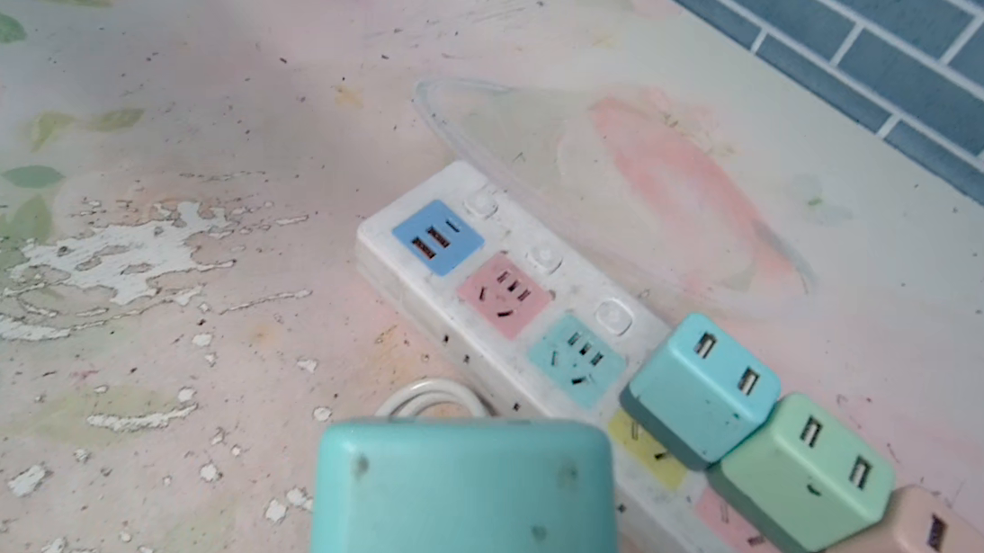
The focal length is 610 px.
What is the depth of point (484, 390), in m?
0.286
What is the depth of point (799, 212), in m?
0.420
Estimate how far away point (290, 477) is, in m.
0.250
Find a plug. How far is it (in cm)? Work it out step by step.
Position in the image: (702, 391)
Endpoints: (659, 439), (744, 348)
Apparent span = sqrt((744 - 659)**2 + (439 - 348)**2) = 125 px
Actual span ~ 4.9 cm
Distance from the camera = focal length * actual span / apparent span = 610 * 4.9 / 125 = 23.9 cm
